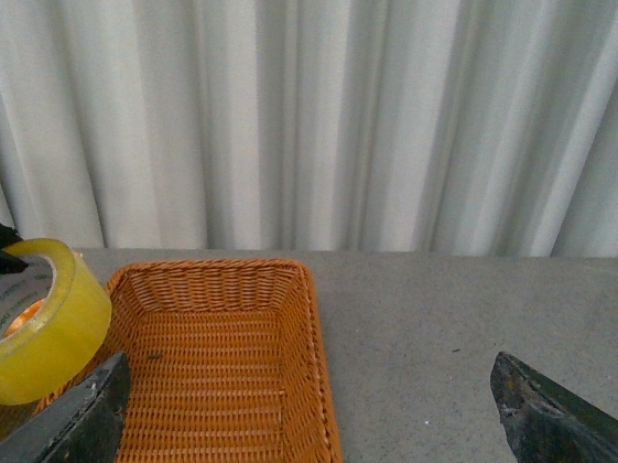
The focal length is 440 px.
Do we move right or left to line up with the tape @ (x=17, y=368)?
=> Left.
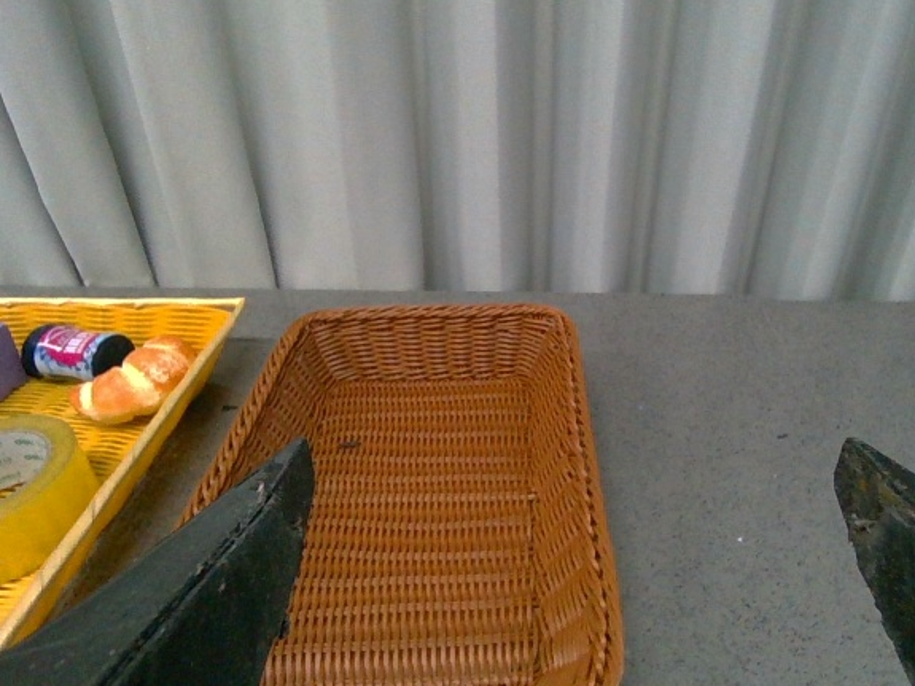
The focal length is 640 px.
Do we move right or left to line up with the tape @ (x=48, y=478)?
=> Left.
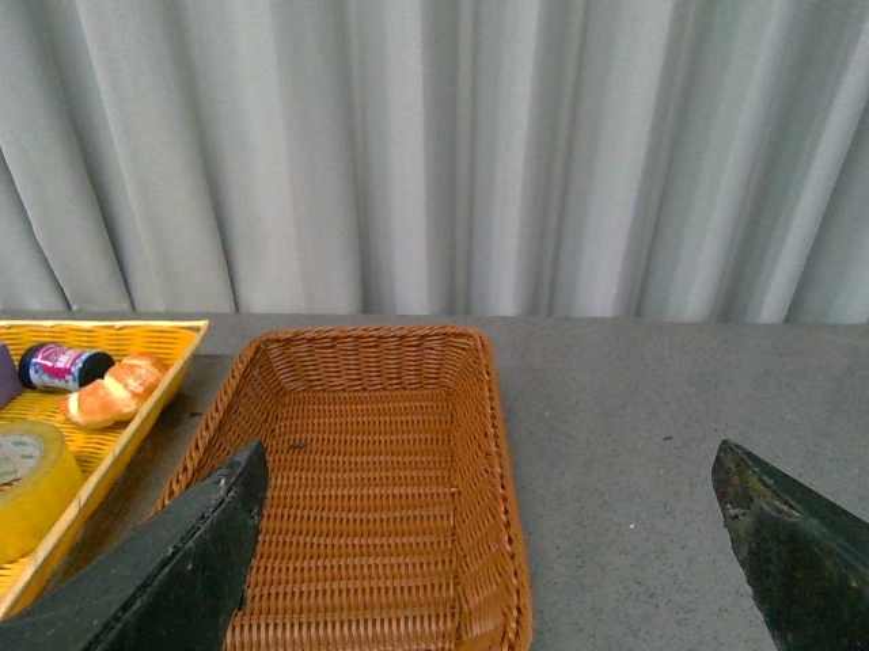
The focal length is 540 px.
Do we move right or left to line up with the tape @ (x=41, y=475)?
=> Left.
